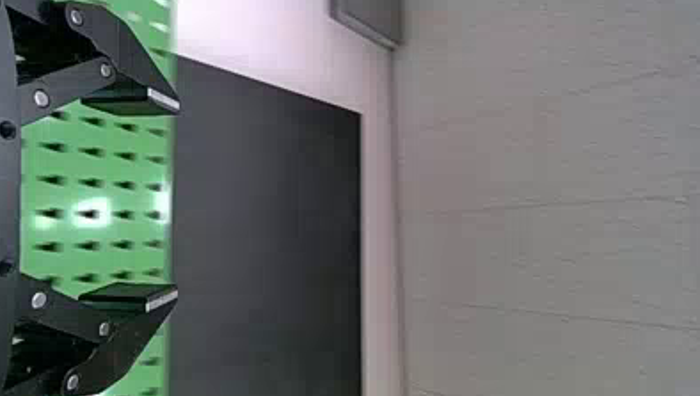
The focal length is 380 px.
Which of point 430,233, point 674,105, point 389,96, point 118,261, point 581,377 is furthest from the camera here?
point 389,96

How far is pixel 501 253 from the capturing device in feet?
3.718

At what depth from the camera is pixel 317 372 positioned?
1001 mm

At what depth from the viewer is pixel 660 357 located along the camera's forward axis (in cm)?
88.9

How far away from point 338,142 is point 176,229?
1.724ft

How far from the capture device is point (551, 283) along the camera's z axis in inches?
41.07

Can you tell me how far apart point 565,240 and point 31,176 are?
1.150 m

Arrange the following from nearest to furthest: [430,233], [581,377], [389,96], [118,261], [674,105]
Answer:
[118,261] → [674,105] → [581,377] → [430,233] → [389,96]

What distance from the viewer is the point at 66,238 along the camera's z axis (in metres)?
0.562

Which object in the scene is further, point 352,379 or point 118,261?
point 352,379

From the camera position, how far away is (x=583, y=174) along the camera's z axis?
1006 millimetres

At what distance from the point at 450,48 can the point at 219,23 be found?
0.748 meters

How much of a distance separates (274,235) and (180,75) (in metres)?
0.408

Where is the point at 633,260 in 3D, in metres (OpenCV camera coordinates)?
(0.679, 0.149, 0.928)

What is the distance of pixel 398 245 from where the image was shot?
53.77 inches

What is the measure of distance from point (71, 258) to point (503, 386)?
111.7 cm

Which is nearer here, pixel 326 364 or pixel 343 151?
pixel 326 364

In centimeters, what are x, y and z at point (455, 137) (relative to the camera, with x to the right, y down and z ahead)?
(34.0, -19.5, 124.5)

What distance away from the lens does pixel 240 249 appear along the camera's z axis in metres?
0.854

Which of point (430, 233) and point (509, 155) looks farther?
point (430, 233)

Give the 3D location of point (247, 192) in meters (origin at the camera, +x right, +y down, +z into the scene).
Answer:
(-0.234, -0.012, 0.873)

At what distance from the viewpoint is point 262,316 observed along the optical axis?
2.917ft

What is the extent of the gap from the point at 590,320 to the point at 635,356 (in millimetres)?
111
